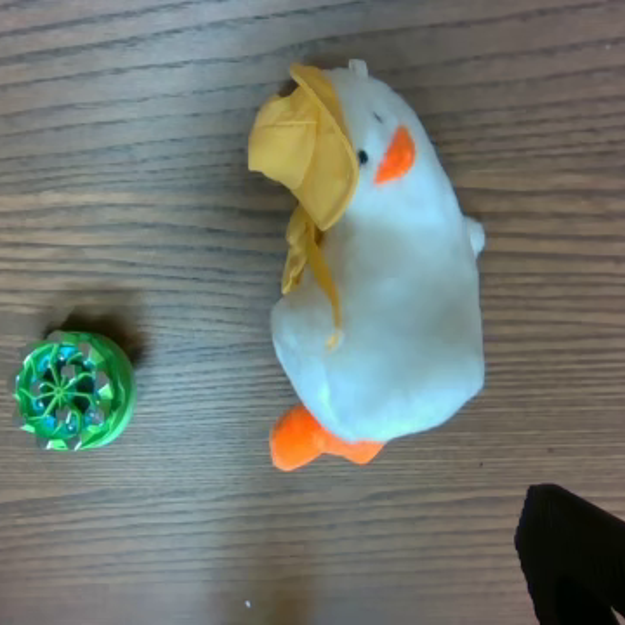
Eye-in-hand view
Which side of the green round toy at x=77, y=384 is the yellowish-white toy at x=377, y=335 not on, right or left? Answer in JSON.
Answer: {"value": "left"}
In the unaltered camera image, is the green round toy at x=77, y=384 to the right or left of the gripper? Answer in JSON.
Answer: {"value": "left"}
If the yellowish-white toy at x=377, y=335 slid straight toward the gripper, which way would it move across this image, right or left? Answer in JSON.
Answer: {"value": "left"}
